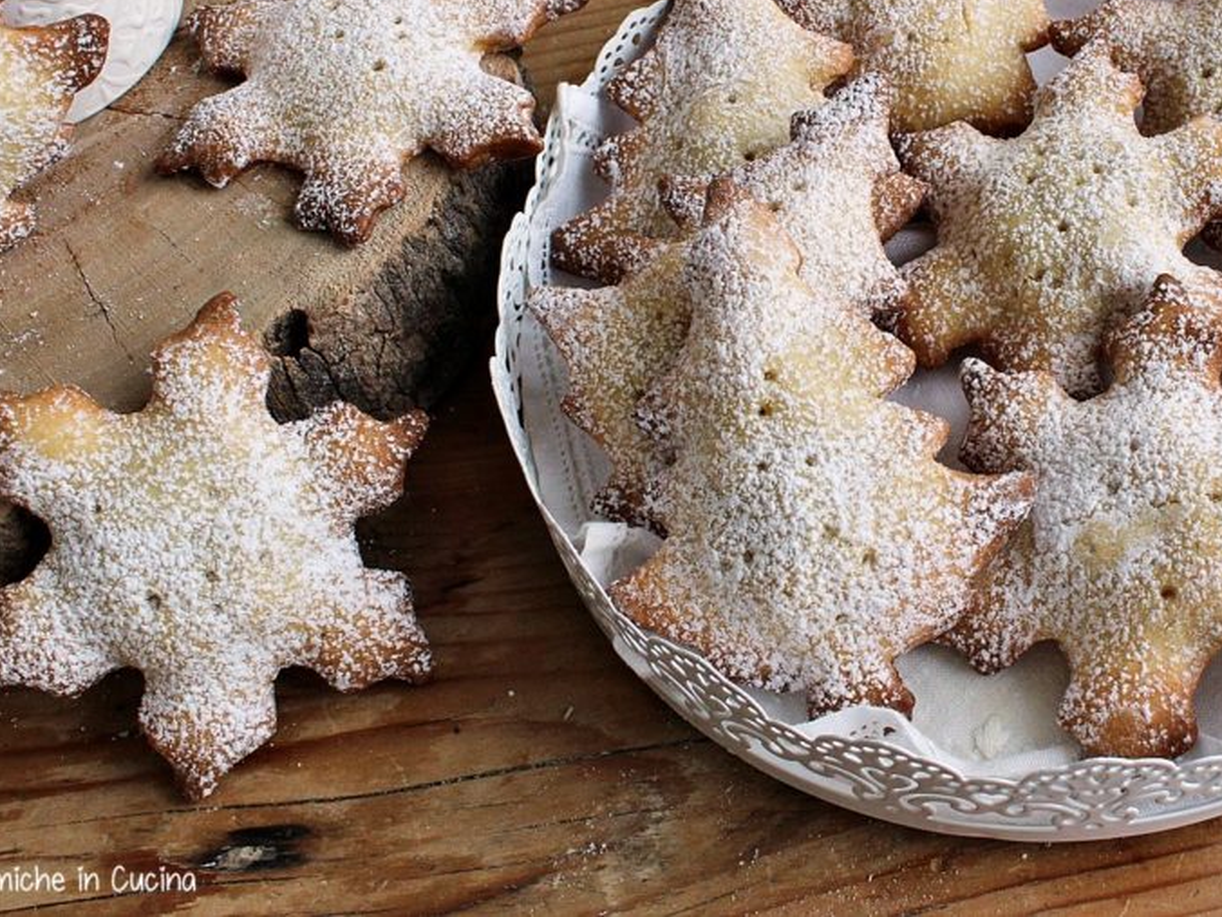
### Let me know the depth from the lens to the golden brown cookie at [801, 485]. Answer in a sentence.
From the viewpoint of this photo, the golden brown cookie at [801, 485] is 47.5 cm away.

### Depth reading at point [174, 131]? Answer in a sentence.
Relative to the camera, point [174, 131] sits at a depth of 54.3 cm.

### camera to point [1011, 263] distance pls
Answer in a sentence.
Relative to the camera, point [1011, 263] sits at a depth of 51.8 cm.

